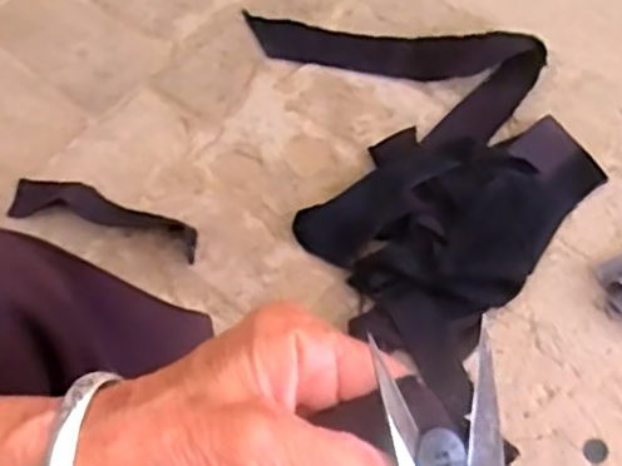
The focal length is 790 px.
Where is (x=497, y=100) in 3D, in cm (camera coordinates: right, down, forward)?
(21.2, -15.0, 89.5)

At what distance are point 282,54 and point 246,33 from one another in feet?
0.19

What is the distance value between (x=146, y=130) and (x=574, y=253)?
0.50 metres

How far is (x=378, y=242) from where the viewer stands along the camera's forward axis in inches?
31.78

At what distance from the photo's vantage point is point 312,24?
100.0cm

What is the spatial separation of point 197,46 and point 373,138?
264 mm

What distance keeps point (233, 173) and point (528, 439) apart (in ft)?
1.38

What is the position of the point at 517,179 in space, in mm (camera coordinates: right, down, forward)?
(214, -55, 818)

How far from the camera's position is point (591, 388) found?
741 mm

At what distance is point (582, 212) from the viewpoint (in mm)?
830

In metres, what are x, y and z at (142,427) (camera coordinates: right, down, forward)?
(-0.052, 0.060, 0.246)

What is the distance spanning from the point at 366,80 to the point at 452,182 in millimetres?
208

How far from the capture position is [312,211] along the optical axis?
33.27 inches

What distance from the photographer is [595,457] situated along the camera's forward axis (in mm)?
712

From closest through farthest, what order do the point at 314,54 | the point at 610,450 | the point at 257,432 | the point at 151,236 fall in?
the point at 257,432, the point at 610,450, the point at 151,236, the point at 314,54

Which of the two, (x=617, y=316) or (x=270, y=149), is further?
(x=270, y=149)

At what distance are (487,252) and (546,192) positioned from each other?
0.10 meters

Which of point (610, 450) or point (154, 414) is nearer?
point (154, 414)

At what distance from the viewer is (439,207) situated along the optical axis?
0.80 meters

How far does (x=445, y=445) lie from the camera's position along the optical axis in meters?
0.26

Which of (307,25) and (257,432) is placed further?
(307,25)

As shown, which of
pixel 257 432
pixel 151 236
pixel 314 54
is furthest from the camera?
pixel 314 54

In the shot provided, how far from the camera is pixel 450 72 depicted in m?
0.93
